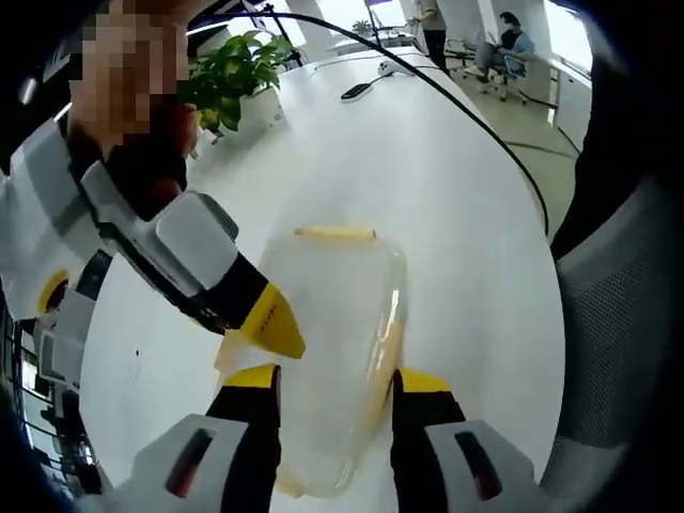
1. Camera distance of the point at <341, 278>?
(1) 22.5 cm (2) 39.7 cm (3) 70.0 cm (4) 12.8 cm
1
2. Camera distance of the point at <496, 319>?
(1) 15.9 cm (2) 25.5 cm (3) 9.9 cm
1
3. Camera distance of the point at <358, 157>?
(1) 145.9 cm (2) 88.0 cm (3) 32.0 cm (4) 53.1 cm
3
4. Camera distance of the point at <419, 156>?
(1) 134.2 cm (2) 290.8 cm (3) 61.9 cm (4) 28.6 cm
4
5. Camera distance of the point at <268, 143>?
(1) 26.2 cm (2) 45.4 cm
2
